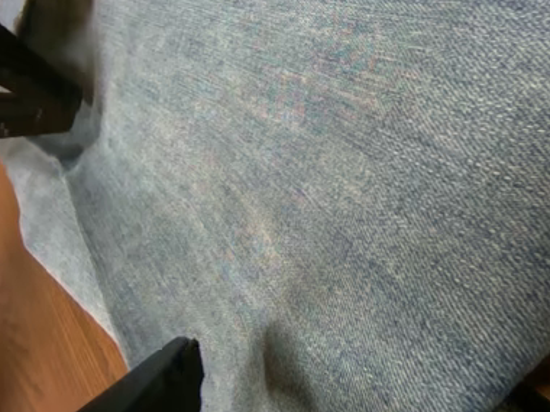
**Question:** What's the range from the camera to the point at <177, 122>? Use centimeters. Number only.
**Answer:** 21

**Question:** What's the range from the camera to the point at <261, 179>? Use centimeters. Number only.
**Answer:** 17

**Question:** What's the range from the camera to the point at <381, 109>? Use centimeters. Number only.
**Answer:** 13

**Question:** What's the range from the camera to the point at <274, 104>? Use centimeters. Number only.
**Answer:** 16

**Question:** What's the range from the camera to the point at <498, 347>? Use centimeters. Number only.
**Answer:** 10

